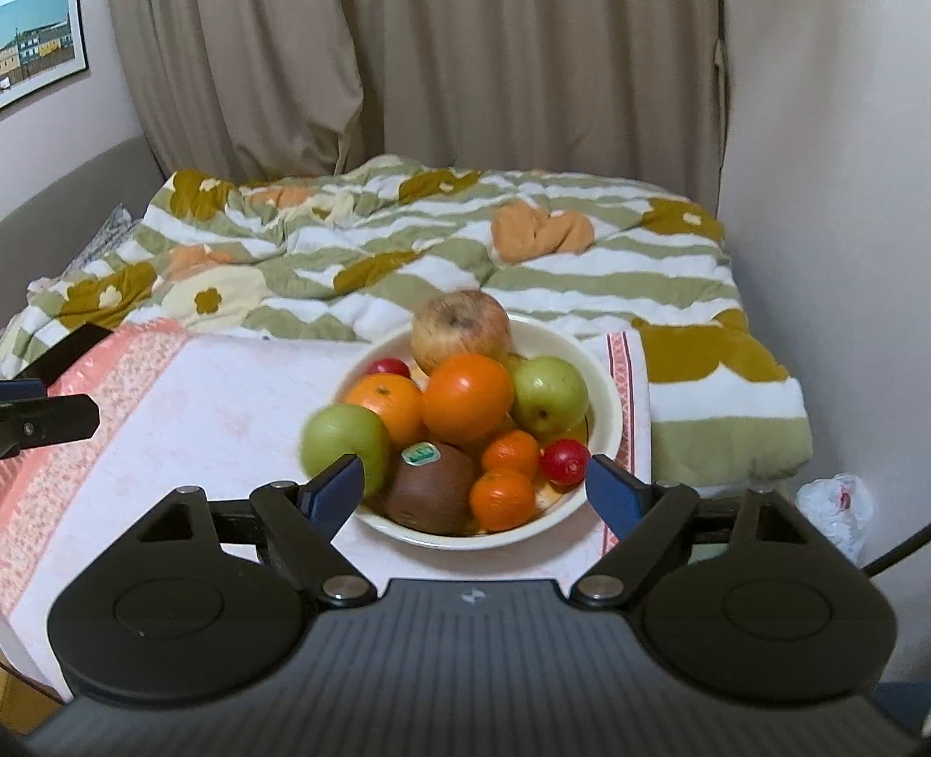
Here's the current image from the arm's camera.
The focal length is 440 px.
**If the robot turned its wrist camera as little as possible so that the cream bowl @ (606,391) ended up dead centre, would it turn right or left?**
right

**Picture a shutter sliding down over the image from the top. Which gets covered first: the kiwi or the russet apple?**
the russet apple

